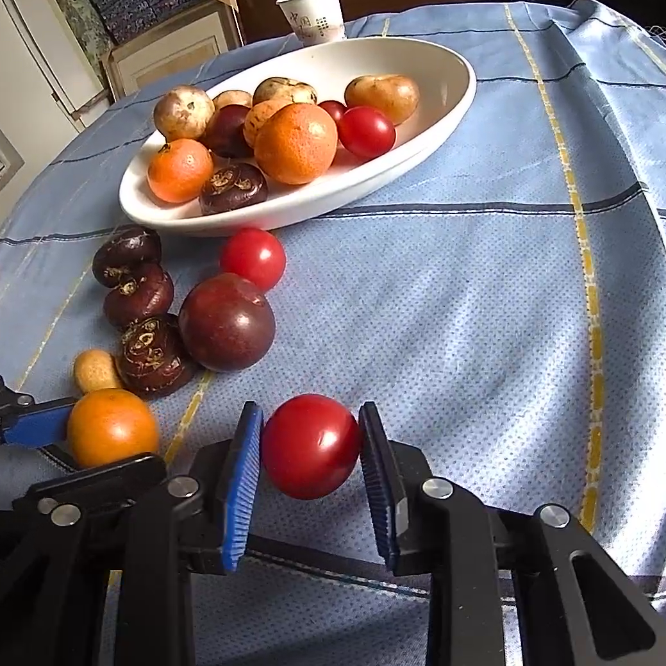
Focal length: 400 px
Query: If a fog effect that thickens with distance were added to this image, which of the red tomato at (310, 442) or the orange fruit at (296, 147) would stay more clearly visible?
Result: The red tomato.
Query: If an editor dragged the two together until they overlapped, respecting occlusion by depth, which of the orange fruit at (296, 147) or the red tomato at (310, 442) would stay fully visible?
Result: The red tomato.
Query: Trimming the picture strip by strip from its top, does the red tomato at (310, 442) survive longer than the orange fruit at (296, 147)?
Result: Yes.
